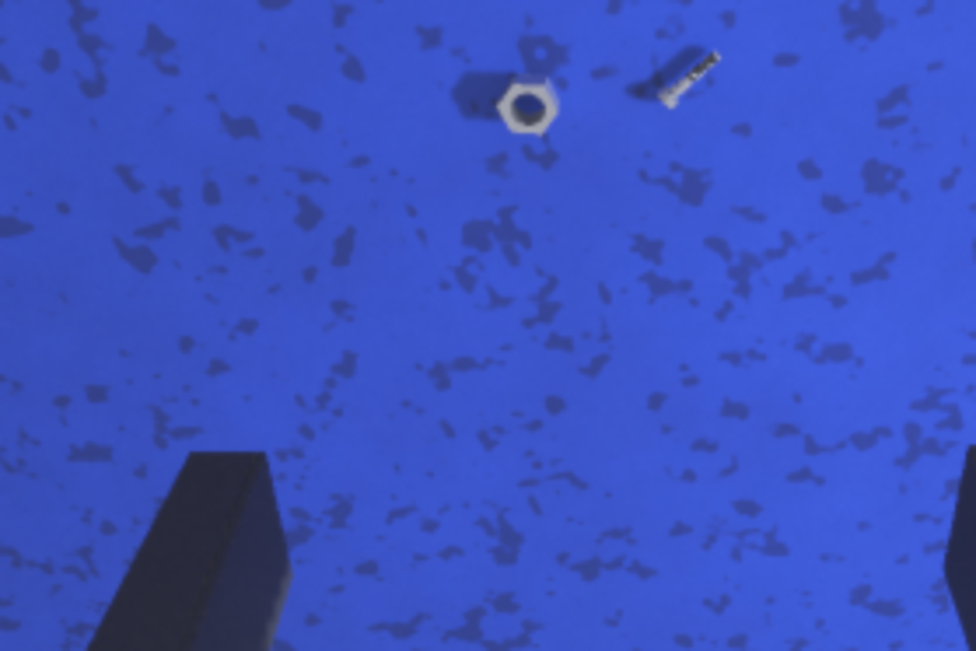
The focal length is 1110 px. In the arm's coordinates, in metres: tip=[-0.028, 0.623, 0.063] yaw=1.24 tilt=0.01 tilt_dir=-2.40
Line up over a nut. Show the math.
Nut: at (515, 113)
Spot straight below the gripper: (619, 62)
Error right in the image ≈ -0.026 m
Error up in the image ≈ -0.012 m
Image right, in the arm's axes = (cos(yaw), sin(yaw)) = (cos(1.24), sin(1.24)) = (0.325, 0.946)
Image up, in the arm's axes = (-sin(yaw), cos(yaw)) = (-0.946, 0.325)
Move = error right · image right + error up · image up = -0.026 · (0.325, 0.946) + (-0.012) · (-0.946, 0.325) = (0.003, -0.028) m
Target = tip + move = (-0.028, 0.623) + (0.003, -0.028) = (-0.025, 0.595) m
Distance to move = √(0.003² + (-0.028)²) = 0.028 m
Lined up to begin with (within 0.02 m)? 0.028 ≥ 0.02, so no
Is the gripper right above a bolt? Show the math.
Bolt: at (683, 82)
Spot straight below the gripper: (619, 62)
Error right in the image ≈ 0.015 m
Error up in the image ≈ -0.003 m
Image right, in the arm's axes = (cos(yaw), sin(yaw)) = (cos(1.24), sin(1.24)) = (0.325, 0.946)
Image up, in the arm's axes = (-sin(yaw), cos(yaw)) = (-0.946, 0.325)
Move = error right · image right + error up · image up = 0.015 · (0.325, 0.946) + (-0.003) · (-0.946, 0.325) = (0.008, 0.013) m
Target = tip + move = (-0.028, 0.623) + (0.008, 0.013) = (-0.020, 0.636) m
Distance to move = √(0.008² + 0.013²) = 0.015 m
Lined up (within 0.02 m)? 0.015 < 0.02, so yes
